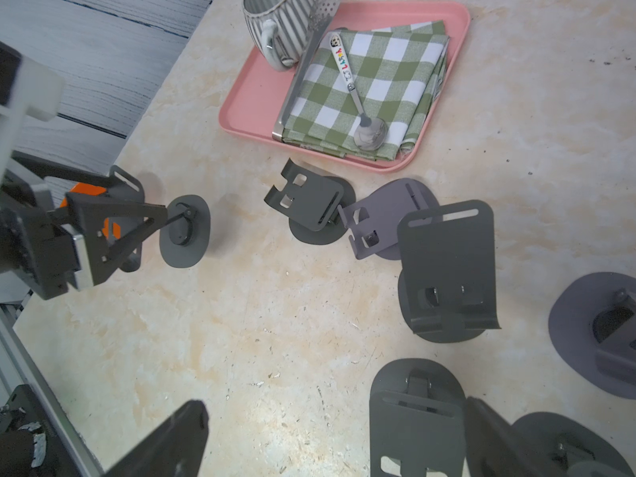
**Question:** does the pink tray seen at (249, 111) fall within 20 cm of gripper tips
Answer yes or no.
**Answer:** no

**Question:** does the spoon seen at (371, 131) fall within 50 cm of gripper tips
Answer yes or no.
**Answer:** yes

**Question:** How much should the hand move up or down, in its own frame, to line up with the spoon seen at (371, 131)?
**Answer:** up: 6.8 cm

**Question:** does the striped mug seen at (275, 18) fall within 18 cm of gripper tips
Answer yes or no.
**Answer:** no

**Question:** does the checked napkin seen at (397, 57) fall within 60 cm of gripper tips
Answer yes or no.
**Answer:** yes

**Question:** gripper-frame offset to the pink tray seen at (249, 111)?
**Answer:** left: 13.3 cm, up: 8.6 cm, forward: 38.4 cm

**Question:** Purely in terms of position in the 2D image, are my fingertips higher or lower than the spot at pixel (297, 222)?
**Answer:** lower

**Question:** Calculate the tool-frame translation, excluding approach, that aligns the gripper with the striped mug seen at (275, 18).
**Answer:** left: 7.5 cm, up: 18.0 cm

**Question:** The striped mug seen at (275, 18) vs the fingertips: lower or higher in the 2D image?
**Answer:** higher

